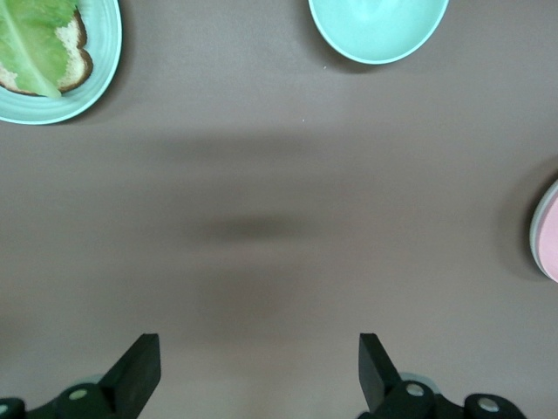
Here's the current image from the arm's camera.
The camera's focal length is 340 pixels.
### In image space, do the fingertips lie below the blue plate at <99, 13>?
yes

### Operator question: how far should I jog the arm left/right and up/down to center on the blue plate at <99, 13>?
left 6.7 inches / up 9.6 inches

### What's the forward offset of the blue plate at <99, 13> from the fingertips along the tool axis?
7.4 inches

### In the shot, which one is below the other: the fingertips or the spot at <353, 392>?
the spot at <353, 392>

